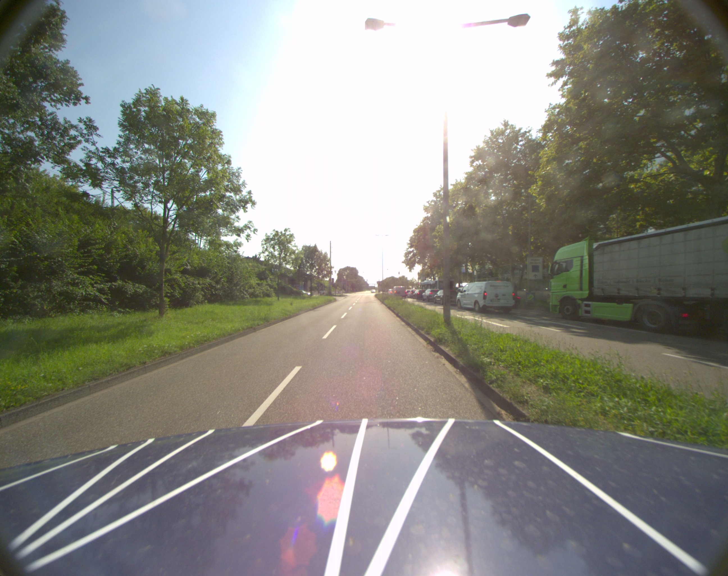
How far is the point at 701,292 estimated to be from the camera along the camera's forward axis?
746 cm

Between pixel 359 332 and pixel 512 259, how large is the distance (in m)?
22.0

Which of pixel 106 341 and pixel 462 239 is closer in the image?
pixel 106 341

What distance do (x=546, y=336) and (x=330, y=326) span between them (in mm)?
8196

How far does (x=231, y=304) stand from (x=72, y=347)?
40.7ft

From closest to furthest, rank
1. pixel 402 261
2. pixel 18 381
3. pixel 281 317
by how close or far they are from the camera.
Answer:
pixel 18 381
pixel 281 317
pixel 402 261

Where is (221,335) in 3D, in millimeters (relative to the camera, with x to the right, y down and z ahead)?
(-4678, 1445, 8318)

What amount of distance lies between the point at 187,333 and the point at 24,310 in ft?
16.7

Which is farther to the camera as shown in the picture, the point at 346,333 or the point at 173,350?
the point at 346,333

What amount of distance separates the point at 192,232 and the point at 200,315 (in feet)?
13.6

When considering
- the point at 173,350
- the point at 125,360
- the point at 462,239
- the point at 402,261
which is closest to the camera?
the point at 125,360

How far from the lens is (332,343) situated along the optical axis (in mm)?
8004

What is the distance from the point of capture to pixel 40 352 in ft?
19.5

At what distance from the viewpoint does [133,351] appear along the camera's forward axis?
6095 mm

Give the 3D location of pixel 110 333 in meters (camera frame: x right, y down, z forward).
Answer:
(-8.21, 1.35, 8.23)

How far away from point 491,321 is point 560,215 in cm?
786

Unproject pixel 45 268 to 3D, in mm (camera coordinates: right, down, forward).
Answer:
(-11515, -807, 9190)

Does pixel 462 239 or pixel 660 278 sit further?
pixel 462 239

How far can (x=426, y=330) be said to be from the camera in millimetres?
7644

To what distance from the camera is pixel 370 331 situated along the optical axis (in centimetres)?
990

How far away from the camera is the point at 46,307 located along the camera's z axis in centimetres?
909

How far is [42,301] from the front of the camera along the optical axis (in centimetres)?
914

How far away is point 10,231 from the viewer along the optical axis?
9.80 m
